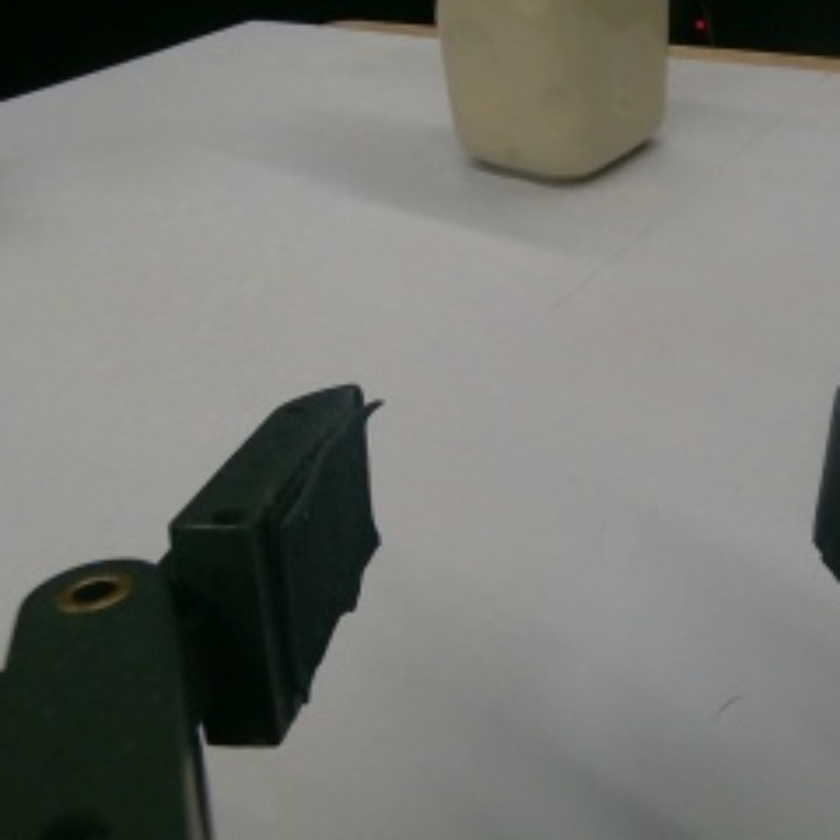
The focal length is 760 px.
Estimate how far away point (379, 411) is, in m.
0.22
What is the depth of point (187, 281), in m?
0.29
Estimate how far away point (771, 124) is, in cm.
36.8
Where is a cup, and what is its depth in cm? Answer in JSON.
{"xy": [551, 82], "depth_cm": 29.9}
